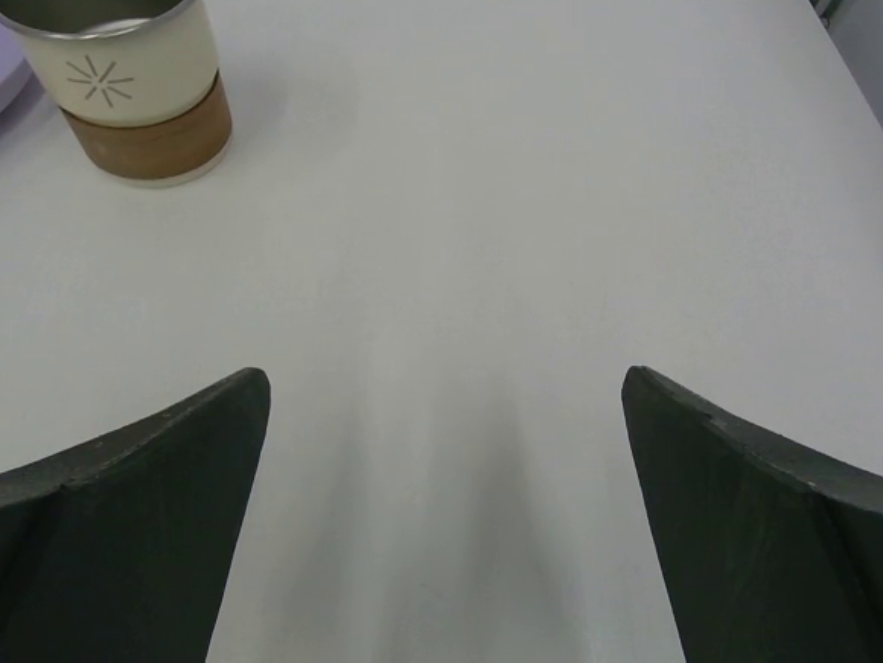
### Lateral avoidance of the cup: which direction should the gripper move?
right

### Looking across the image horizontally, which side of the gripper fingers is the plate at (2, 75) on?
left

